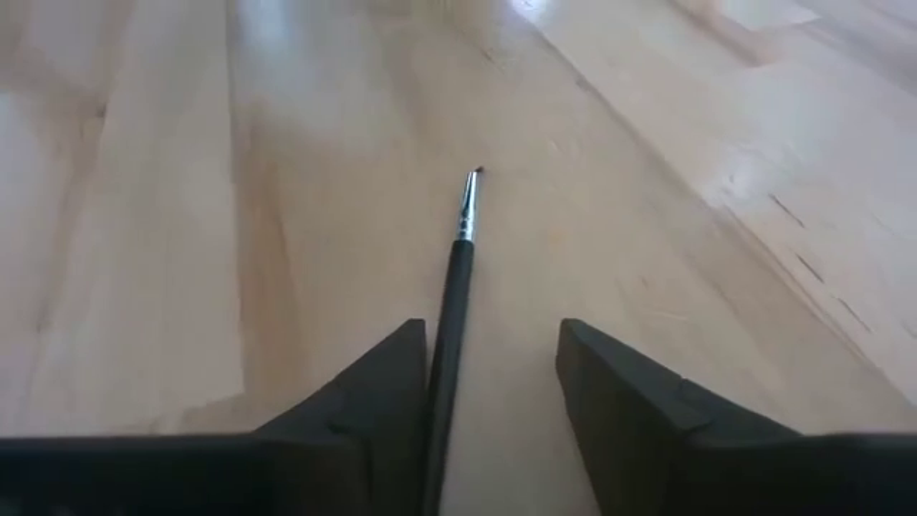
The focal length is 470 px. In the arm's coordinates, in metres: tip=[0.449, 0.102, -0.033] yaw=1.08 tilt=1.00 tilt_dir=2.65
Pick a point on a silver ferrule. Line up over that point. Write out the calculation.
Silver ferrule: pixel (469, 201)
Where the gripper would land: (499, 339)
Gap right in the picture ≈ -0.007 m
Gap up in the picture ≈ 0.042 m
Picture right, in the arm's axes = (cos(yaw), sin(yaw)) = (cos(1.08), sin(1.08)) = (0.471, 0.882)
Picture up, in the arm's axes = (-sin(yaw), cos(yaw)) = (-0.882, 0.471)
Move = gap right × picture right + gap up × picture up = -0.007 × (0.471, 0.882) + 0.042 × (-0.882, 0.471) = (-0.040, 0.014) m
New position = tip + move = (0.449, 0.102) + (-0.040, 0.014) = (0.409, 0.116) m
Length of the move = √((-0.040)² + 0.014²) = 0.042 m
Already lined up (within 0.02 m)? 0.042 ≥ 0.02, so no
